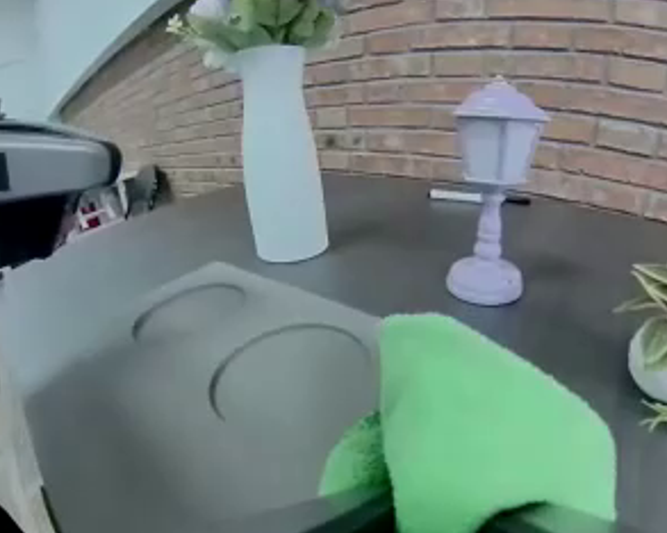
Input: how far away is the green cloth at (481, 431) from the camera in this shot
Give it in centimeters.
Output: Around 8.0 cm
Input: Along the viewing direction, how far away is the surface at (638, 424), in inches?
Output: Around 5.4 in
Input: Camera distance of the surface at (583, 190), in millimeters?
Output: Around 561 mm
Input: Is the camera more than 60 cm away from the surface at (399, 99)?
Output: Yep
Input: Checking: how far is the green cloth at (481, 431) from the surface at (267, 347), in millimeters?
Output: Around 135 mm
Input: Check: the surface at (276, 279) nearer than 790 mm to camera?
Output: Yep
